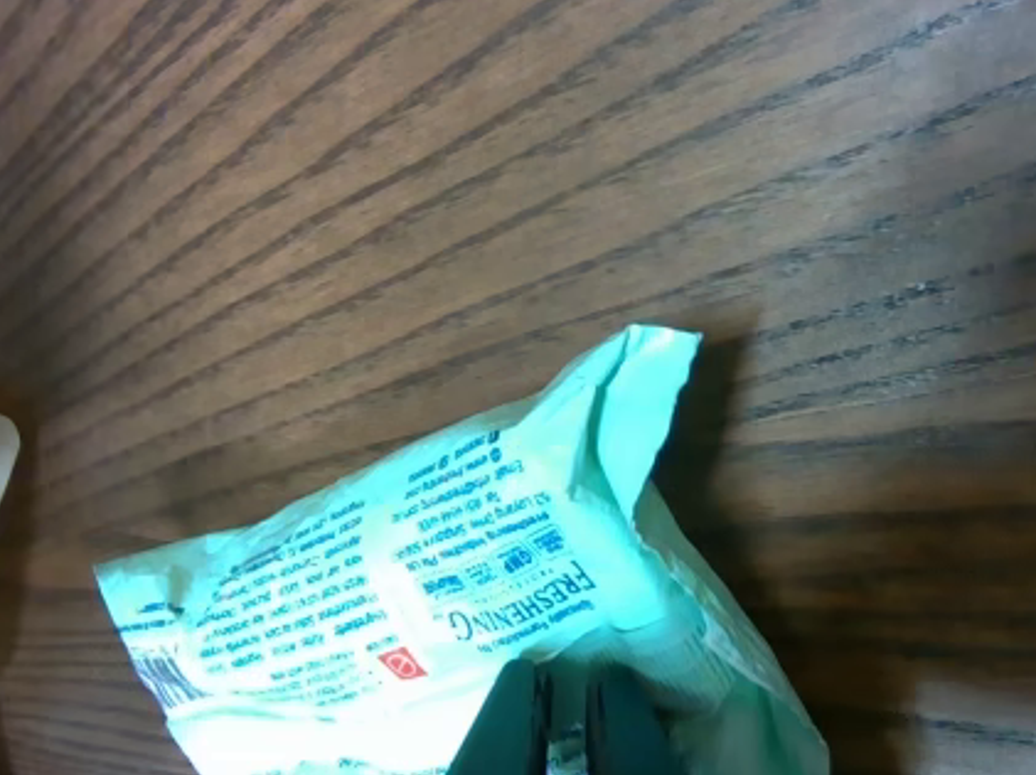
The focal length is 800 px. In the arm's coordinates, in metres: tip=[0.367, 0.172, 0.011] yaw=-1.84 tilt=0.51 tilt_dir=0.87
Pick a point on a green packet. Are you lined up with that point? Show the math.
Green packet: at (323, 626)
Going straight down, the gripper lands at: (591, 705)
Gap right in the image ≈ -0.036 m
Gap up in the image ≈ 0.005 m
Image right, in the arm's axes = (cos(yaw), sin(yaw)) = (cos(-1.84), sin(-1.84)) = (-0.266, -0.964)
Image up, in the arm's axes = (-sin(yaw), cos(yaw)) = (0.964, -0.266)
Move = gap right × image right + gap up × image up = -0.036 × (-0.266, -0.964) + 0.005 × (0.964, -0.266) = (0.014, 0.033) m
New position = tip + move = (0.367, 0.172) + (0.014, 0.033) = (0.381, 0.205) m
Length of the move = √(0.014² + 0.033²) = 0.036 m
Lined up (within 0.02 m)? 0.036 ≥ 0.02, so no
